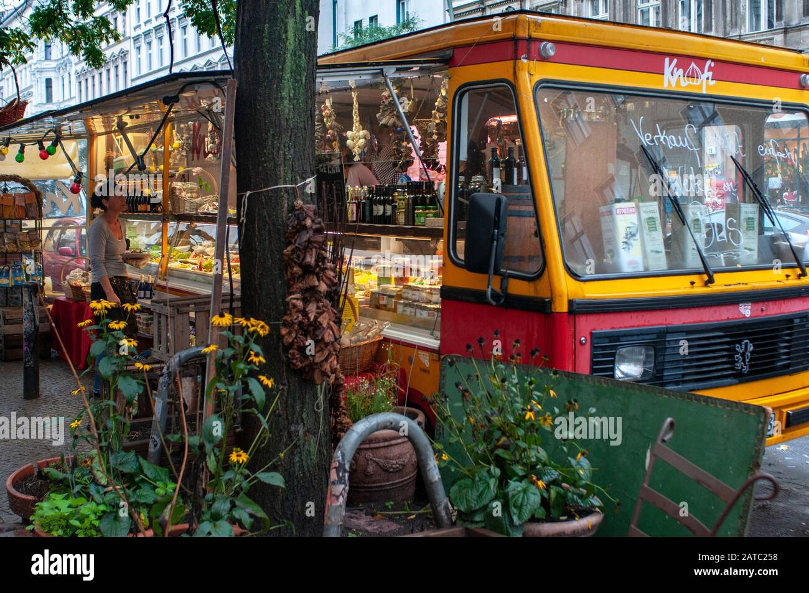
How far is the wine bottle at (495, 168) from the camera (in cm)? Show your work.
Opposite edges: (493, 146), (497, 191)
Real size ~ 26.6 cm
Size in pixels = sqrt((497 - 493)**2 + (191 - 146)**2) = 45 px
Focal length ~ 830 px
Depth = focal length * real size / size in pixels = 830 * 26.6 / 45 = 490.6 cm
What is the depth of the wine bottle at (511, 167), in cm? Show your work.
Opposite edges: (510, 145), (510, 185)
Real size ~ 22.6 cm
Size in pixels = 185 - 145 = 40 px
Depth = focal length * real size / size in pixels = 830 * 22.6 / 40 = 468.9 cm
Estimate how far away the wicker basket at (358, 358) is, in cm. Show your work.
Opposite edges: (339, 358), (380, 346)
Real size ~ 30.2 cm
Size in pixels = sqrt((380 - 339)**2 + (358 - 346)**2) = 43 px
Depth = focal length * real size / size in pixels = 830 * 30.2 / 43 = 582.9 cm
